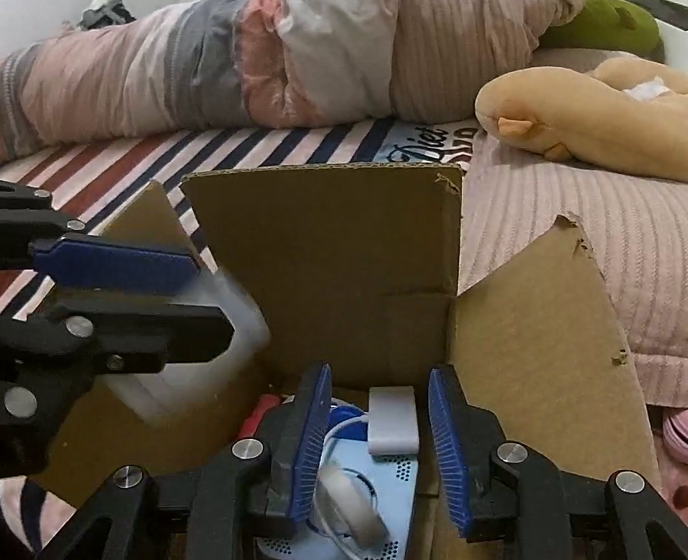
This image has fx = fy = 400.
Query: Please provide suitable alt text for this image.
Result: Robotic grippers working at an open box beside a bed.
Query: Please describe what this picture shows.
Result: Black robotic grippers with blue pads are positioned over an open box holding several items, including a white block-shaped object with a cable, while a bed with striped and pink bedding and plush toys is visible behind.
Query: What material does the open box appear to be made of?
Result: It appears to be made of brown corrugated cardboard.
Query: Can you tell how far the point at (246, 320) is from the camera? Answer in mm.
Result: 141
